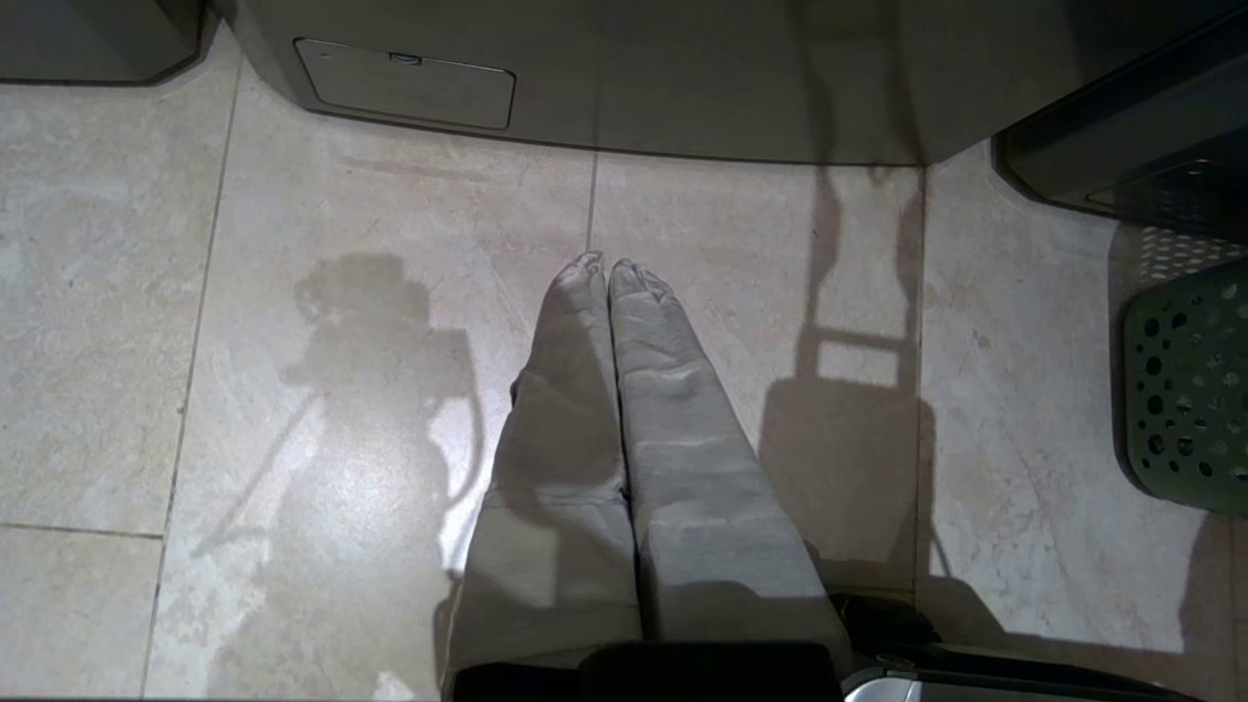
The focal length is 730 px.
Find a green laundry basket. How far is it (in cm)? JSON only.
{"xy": [1186, 319], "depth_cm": 63.5}
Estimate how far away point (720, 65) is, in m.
0.507
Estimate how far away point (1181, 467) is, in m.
0.634
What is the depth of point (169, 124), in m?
0.644
